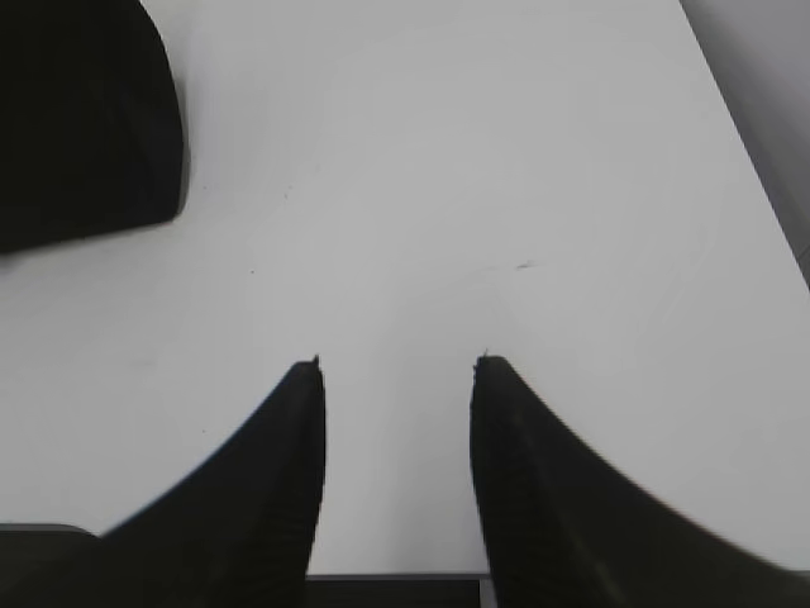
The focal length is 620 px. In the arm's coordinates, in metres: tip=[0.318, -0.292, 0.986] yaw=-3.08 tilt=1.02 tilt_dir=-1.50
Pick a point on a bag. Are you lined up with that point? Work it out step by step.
Bag: pixel (76, 120)
Going straight down, the gripper lands at: (401, 584)
Gap right in the image ≈ -0.177 m
Gap up in the image ≈ 0.224 m
Image right, in the arm's axes = (cos(yaw), sin(yaw)) = (cos(-3.08), sin(-3.08)) = (-0.998, -0.062)
Image up, in the arm's axes = (-sin(yaw), cos(yaw)) = (0.062, -0.998)
Move = gap right × image right + gap up × image up = -0.177 × (-0.998, -0.062) + 0.224 × (0.062, -0.998) = (0.191, -0.213) m
Target = tip + move = (0.318, -0.292) + (0.191, -0.213) = (0.509, -0.505) m
Length of the move = √(0.191² + (-0.213)²) = 0.286 m
Lined up (within 0.02 m)? 0.286 ≥ 0.02, so no
